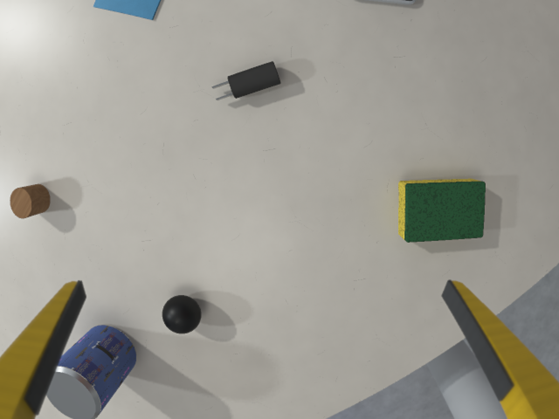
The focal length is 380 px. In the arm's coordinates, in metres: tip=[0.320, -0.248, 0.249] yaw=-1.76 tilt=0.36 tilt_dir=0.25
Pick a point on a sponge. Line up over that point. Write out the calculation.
Sponge: pixel (441, 209)
Going straight down, the gripper lands at: (289, 178)
Offset right in the image ~ 0.150 m
Offset up in the image ~ -0.020 m
Image right, in the arm's axes = (cos(yaw), sin(yaw)) = (cos(-1.76), sin(-1.76)) = (-0.188, -0.982)
Image up, in the arm's axes = (-sin(yaw), cos(yaw)) = (0.982, -0.188)
Move = offset right * image right + offset up * image up = 0.150 * (-0.188, -0.982) + (-0.020) * (0.982, -0.188) = (-0.048, -0.144) m
Goal = tip + move = (0.320, -0.248) + (-0.048, -0.144) = (0.272, -0.392) m
Length of the move = sqrt((-0.048)**2 + (-0.144)**2) = 0.152 m
Lined up to begin with (within 0.02 m)? 0.152 >= 0.02, so no
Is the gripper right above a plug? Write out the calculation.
Plug: pixel (251, 80)
Going straight down, the gripper lands at: (289, 178)
Offset right in the image ~ -0.036 m
Offset up in the image ~ 0.094 m
Image right, in the arm's axes = (cos(yaw), sin(yaw)) = (cos(-1.76), sin(-1.76)) = (-0.188, -0.982)
Image up, in the arm's axes = (-sin(yaw), cos(yaw)) = (0.982, -0.188)
Move = offset right * image right + offset up * image up = -0.036 * (-0.188, -0.982) + 0.094 * (0.982, -0.188) = (0.099, 0.018) m
Goal = tip + move = (0.320, -0.248) + (0.099, 0.018) = (0.419, -0.230) m
Length of the move = sqrt(0.099**2 + 0.018**2) = 0.101 m
Lined up (within 0.02 m)? 0.101 >= 0.02, so no
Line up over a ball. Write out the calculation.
Ball: pixel (182, 314)
Going straight down, the gripper lands at: (289, 178)
Offset right in the image ~ -0.102 m
Offset up in the image ~ -0.139 m
Image right, in the arm's axes = (cos(yaw), sin(yaw)) = (cos(-1.76), sin(-1.76)) = (-0.188, -0.982)
Image up, in the arm's axes = (-sin(yaw), cos(yaw)) = (0.982, -0.188)
Move = offset right * image right + offset up * image up = -0.102 * (-0.188, -0.982) + (-0.139) * (0.982, -0.188) = (-0.117, 0.126) m
Goal = tip + move = (0.320, -0.248) + (-0.117, 0.126) = (0.203, -0.122) m
Length of the move = sqrt((-0.117)**2 + 0.126**2) = 0.172 m
Lined up to begin with (within 0.02 m)? 0.172 >= 0.02, so no
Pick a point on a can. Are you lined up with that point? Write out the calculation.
Can: pixel (92, 372)
Going straight down, the gripper lands at: (289, 178)
Offset right in the image ~ -0.188 m
Offset up in the image ~ -0.195 m
Image right, in the arm's axes = (cos(yaw), sin(yaw)) = (cos(-1.76), sin(-1.76)) = (-0.188, -0.982)
Image up, in the arm's axes = (-sin(yaw), cos(yaw)) = (0.982, -0.188)
Move = offset right * image right + offset up * image up = -0.188 * (-0.188, -0.982) + (-0.195) * (0.982, -0.188) = (-0.156, 0.221) m
Goal = tip + move = (0.320, -0.248) + (-0.156, 0.221) = (0.164, -0.027) m
Length of the move = sqrt((-0.156)**2 + 0.221**2) = 0.271 m
Lined up (within 0.02 m)? 0.271 >= 0.02, so no
